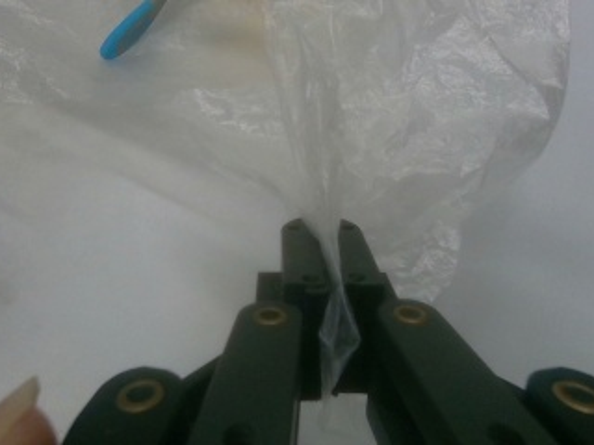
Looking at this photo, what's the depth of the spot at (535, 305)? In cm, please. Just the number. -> 15.8
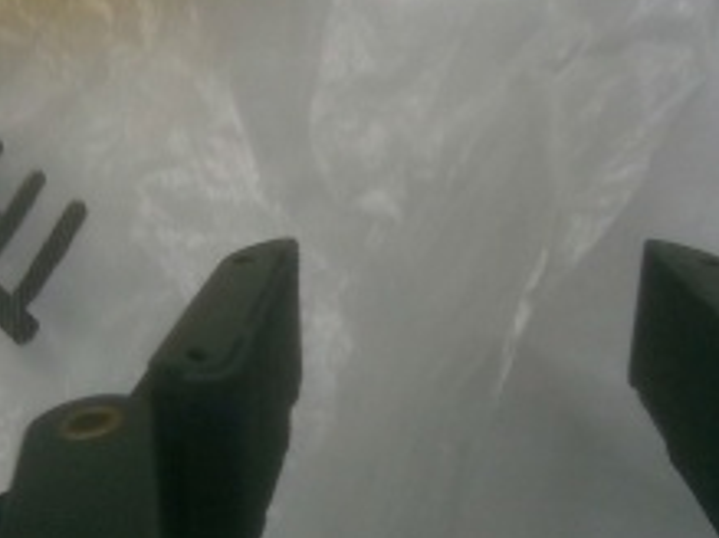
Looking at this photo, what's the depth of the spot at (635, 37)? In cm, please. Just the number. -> 16.3
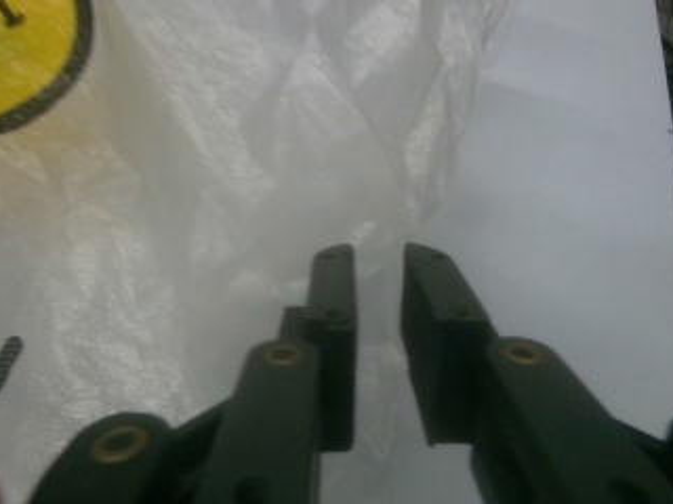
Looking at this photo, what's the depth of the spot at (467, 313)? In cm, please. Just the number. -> 7.7
